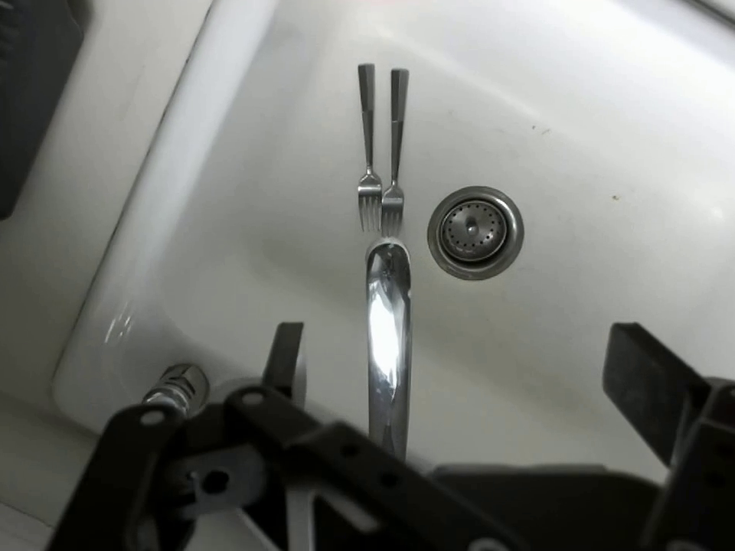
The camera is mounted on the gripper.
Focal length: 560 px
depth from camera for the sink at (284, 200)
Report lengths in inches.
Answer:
About 26.0 in from the camera.
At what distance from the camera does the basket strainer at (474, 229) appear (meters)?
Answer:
Looks like 0.681 m.
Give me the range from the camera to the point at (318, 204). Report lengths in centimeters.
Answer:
Estimated at 66.4 cm.
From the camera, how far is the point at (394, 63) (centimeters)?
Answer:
Approximately 63.3 cm.
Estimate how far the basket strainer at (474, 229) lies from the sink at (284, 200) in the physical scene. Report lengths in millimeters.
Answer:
230 mm
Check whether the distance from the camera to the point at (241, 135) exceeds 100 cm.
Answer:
no
